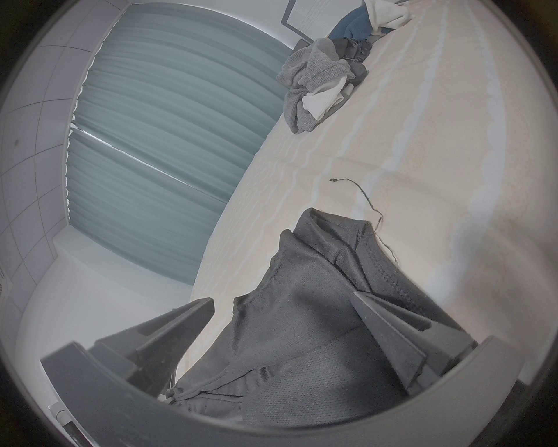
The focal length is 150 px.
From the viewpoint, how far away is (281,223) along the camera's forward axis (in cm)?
22.2

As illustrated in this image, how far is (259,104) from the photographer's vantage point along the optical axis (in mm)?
1174

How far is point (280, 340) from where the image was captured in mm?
105

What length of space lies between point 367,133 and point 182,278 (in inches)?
106.04

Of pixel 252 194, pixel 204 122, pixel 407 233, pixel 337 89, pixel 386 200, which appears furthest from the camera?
pixel 204 122

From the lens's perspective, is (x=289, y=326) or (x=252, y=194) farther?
(x=252, y=194)

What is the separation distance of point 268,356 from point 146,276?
2715mm

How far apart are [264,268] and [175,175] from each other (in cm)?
164.7

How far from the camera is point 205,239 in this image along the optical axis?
179.9 centimetres

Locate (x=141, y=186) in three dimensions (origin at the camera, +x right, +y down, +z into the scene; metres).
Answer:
(-1.530, -0.412, 1.284)

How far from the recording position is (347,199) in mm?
129

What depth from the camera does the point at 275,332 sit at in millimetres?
114

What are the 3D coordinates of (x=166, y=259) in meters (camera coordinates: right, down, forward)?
(-1.606, 0.509, 1.827)

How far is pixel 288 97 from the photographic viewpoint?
0.31 meters

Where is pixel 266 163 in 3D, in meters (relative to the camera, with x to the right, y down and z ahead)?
(-0.045, -0.220, 0.525)

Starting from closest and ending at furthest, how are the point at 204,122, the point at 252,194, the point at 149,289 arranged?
the point at 252,194
the point at 204,122
the point at 149,289

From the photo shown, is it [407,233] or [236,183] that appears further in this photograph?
[236,183]

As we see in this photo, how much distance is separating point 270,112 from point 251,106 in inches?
7.23

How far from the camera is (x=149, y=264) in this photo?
5.902ft

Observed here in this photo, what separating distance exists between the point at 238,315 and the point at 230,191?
1.54m

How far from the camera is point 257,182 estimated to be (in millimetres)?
518

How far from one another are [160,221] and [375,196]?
2.08m

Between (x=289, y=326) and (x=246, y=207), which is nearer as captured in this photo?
(x=289, y=326)
